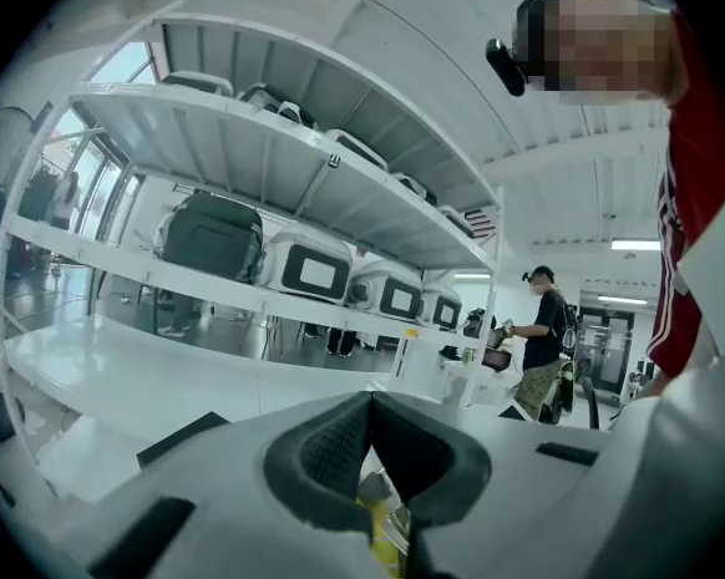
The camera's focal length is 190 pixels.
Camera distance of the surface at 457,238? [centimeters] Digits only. 70.3
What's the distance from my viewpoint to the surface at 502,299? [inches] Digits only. 147.0
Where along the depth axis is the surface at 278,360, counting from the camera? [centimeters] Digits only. 206.4
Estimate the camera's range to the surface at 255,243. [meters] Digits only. 0.563
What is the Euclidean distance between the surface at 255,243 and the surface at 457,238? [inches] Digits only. 29.5
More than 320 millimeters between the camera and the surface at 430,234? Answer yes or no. Yes
